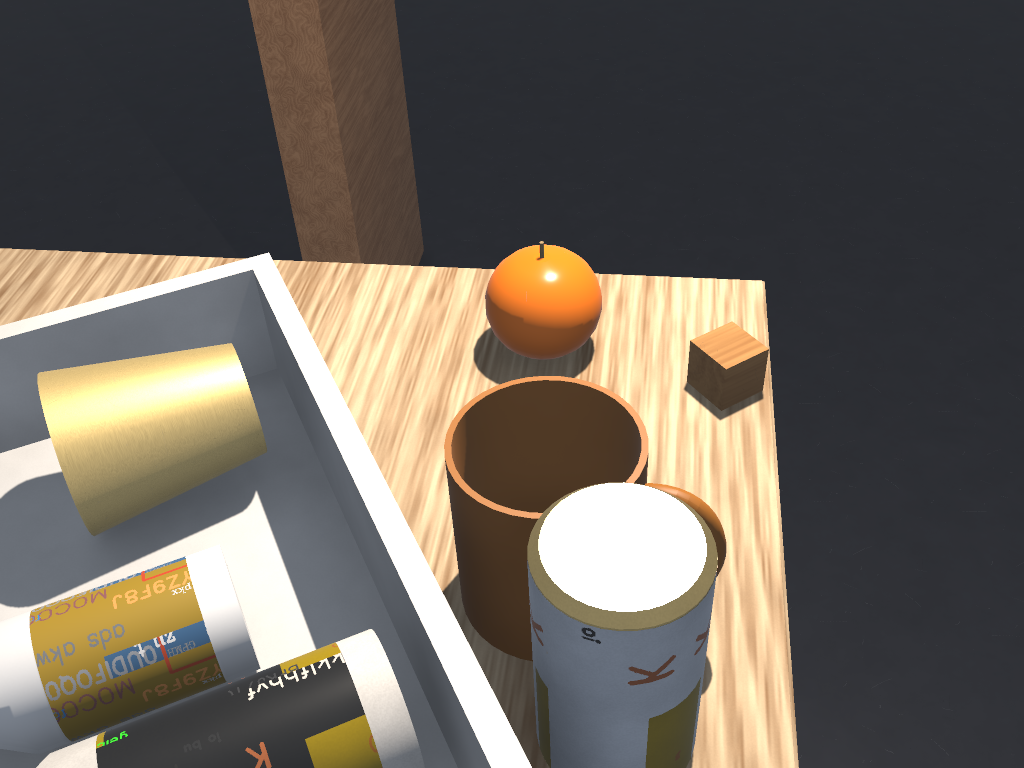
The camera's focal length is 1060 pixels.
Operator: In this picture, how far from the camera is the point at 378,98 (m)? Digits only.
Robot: 1.858
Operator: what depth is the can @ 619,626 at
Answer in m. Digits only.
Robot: 0.344
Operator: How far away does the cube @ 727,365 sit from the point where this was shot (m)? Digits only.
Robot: 0.576
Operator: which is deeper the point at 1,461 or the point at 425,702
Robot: point at 1,461
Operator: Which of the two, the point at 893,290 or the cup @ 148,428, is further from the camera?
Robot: point at 893,290
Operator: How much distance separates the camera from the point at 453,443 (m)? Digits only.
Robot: 0.451
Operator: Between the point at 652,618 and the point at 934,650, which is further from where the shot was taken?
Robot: point at 934,650
